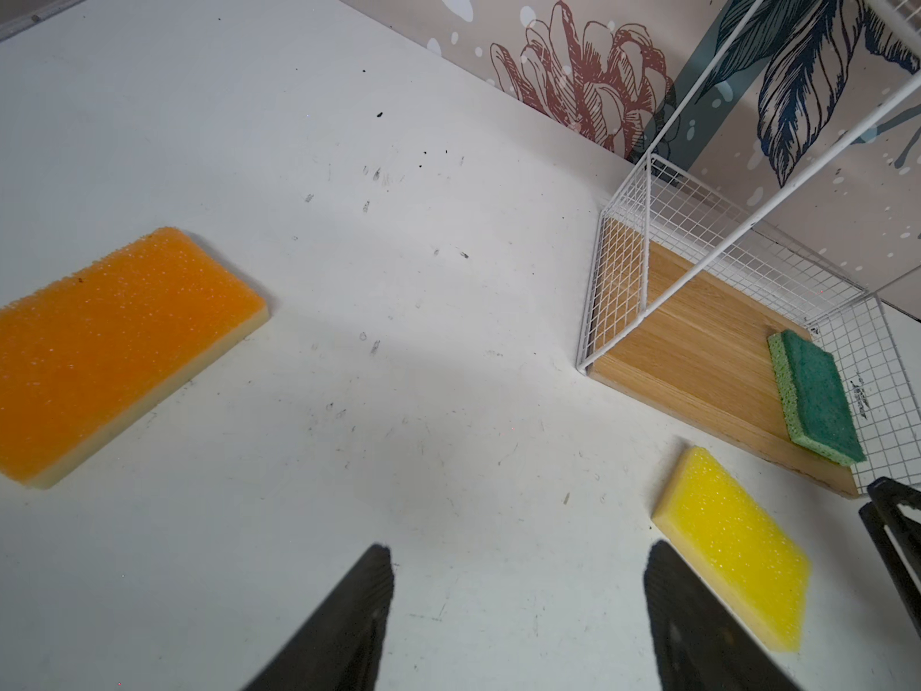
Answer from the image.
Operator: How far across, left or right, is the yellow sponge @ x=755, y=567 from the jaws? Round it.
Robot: right 7 in
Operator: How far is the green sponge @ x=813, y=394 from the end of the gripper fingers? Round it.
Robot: 16 in
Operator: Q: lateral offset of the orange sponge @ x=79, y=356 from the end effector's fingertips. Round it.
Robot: left 8 in
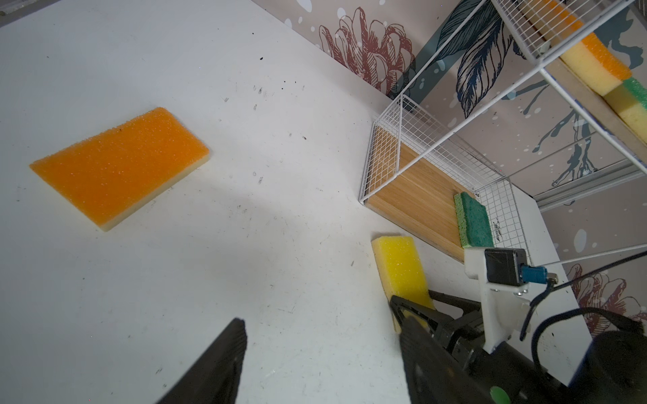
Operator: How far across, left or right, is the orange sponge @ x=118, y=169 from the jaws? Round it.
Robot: left 7 in
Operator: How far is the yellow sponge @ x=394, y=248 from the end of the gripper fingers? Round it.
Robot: 10 in
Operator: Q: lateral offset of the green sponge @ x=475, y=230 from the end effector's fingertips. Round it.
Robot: right 11 in
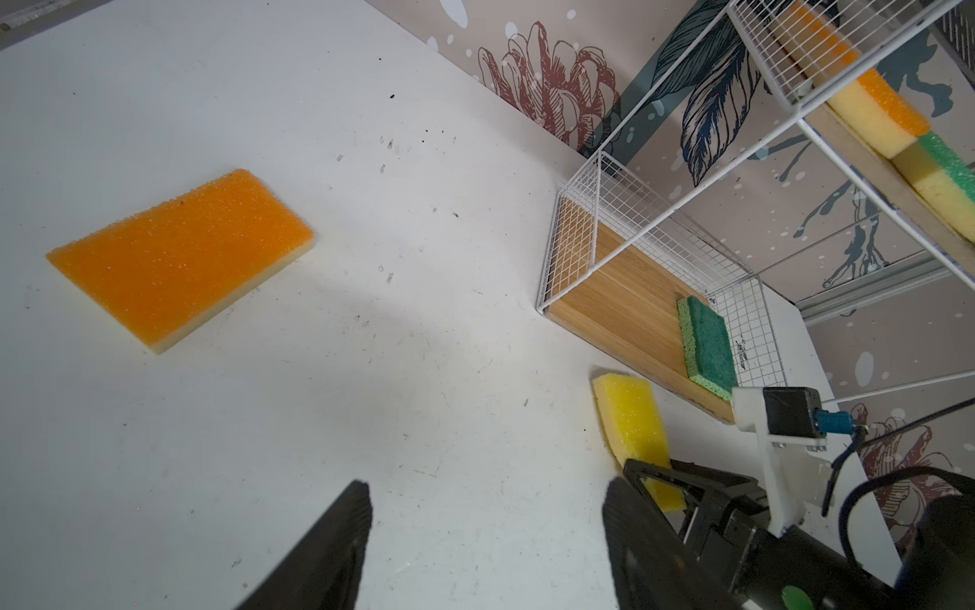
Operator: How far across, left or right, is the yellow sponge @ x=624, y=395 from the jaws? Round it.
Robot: right 6 in
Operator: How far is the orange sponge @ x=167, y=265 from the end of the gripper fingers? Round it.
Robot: 9 in
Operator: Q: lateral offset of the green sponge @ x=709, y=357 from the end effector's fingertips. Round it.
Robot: right 11 in
